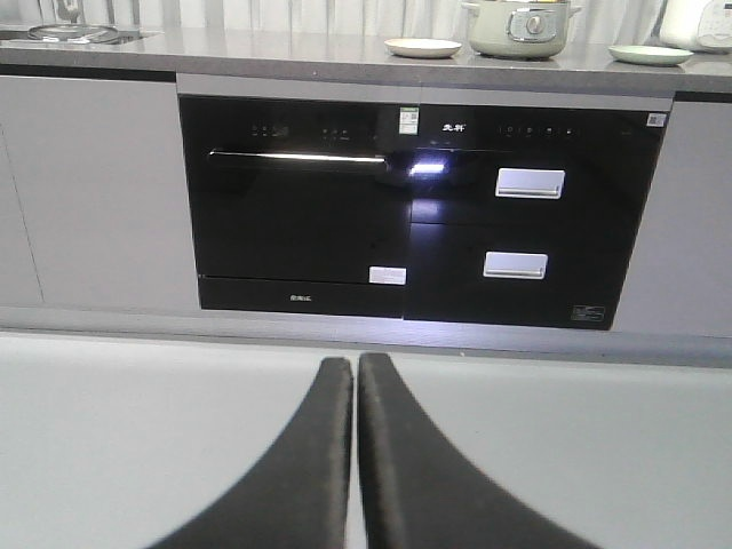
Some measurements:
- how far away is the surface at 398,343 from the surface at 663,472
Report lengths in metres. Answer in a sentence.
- The vector from the surface at 663,472 to the surface at 398,343 has a length of 0.71 meters.
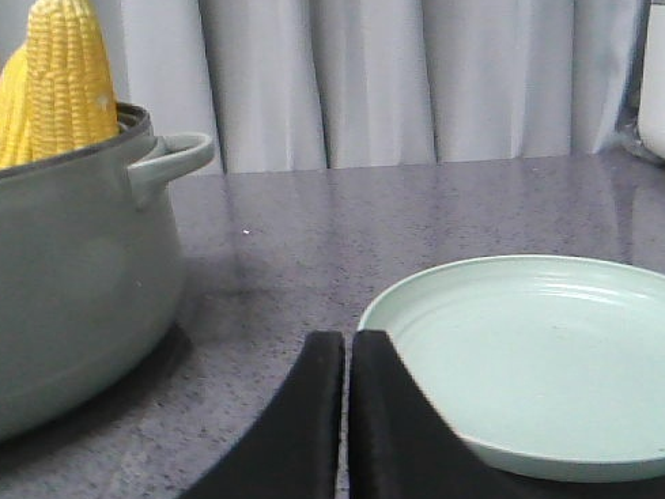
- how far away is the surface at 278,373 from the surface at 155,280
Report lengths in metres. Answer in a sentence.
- The vector from the surface at 155,280 to the surface at 278,373 has a length of 0.08 meters.
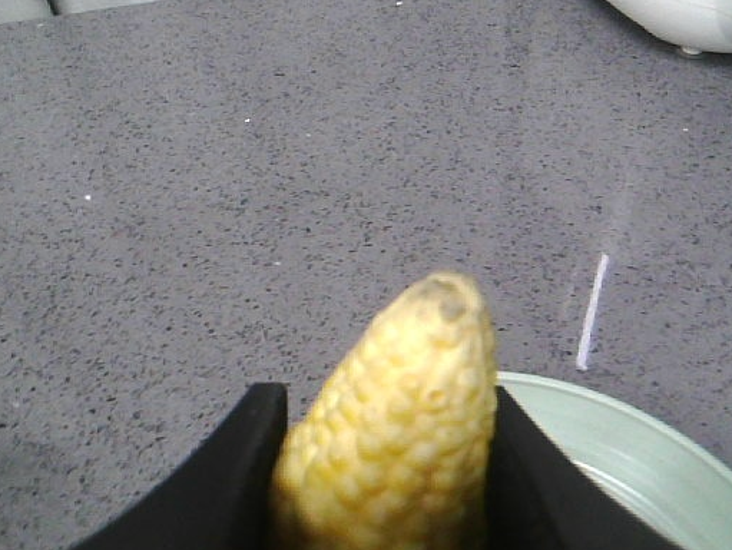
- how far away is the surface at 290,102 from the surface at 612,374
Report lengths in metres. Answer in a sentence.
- The vector from the surface at 612,374 to the surface at 290,102 has a length of 0.24 meters.
